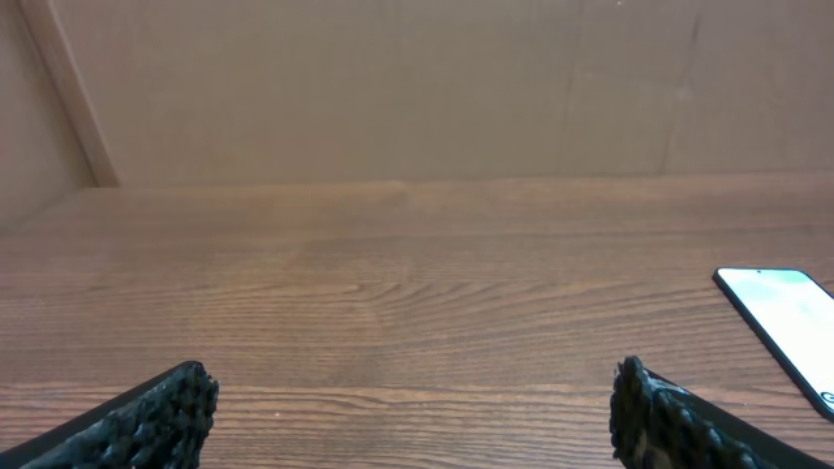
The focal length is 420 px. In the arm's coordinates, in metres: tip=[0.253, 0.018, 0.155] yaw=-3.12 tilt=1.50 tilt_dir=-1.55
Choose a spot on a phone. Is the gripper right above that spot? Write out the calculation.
Phone: pixel (783, 304)
Where the gripper would land: below the picture
Gap right in the picture ≈ 0.296 m
Gap up in the picture ≈ 0.205 m
Picture right, in the arm's axes = (cos(yaw), sin(yaw)) = (cos(-3.12), sin(-3.12)) = (-1.000, -0.022)
Picture up, in the arm's axes = (-sin(yaw), cos(yaw)) = (0.022, -1.000)
Move = gap right × picture right + gap up × picture up = 0.296 × (-1.000, -0.022) + 0.205 × (0.022, -1.000) = (-0.291, -0.212) m
Goal = tip + move = (0.253, 0.018) + (-0.291, -0.212) = (-0.038, -0.194) m
Distance to move = √((-0.291)² + (-0.212)²) = 0.360 m
Lined up (within 0.02 m)? 0.360 ≥ 0.02, so no
